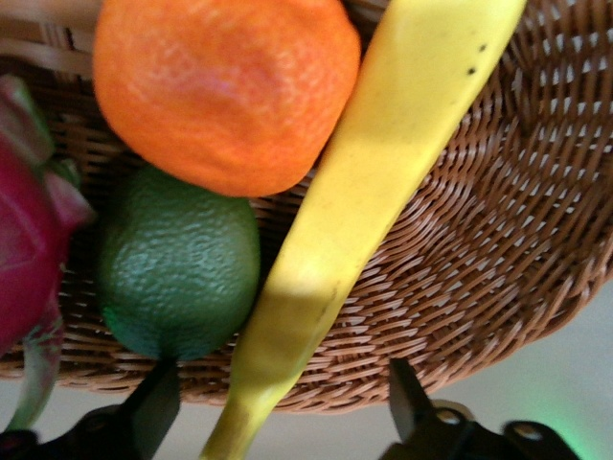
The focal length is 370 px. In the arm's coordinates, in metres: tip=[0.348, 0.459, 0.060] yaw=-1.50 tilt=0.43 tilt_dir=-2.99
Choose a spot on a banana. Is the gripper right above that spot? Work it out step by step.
Banana: at (363, 212)
Spot straight below the gripper: (284, 366)
Offset right in the image ~ 0.031 m
Offset up in the image ~ 0.073 m
Image right, in the arm's axes = (cos(yaw), sin(yaw)) = (cos(-1.50), sin(-1.50)) = (0.071, -0.997)
Image up, in the arm's axes = (-sin(yaw), cos(yaw)) = (0.997, 0.071)
Move = offset right * image right + offset up * image up = 0.031 * (0.071, -0.997) + 0.073 * (0.997, 0.071) = (0.075, -0.026) m
Target = tip + move = (0.348, 0.459) + (0.075, -0.026) = (0.423, 0.433) m
Distance to move = sqrt(0.075**2 + (-0.026)**2) = 0.079 m
Lined up (within 0.02 m)? 0.079 >= 0.02, so no
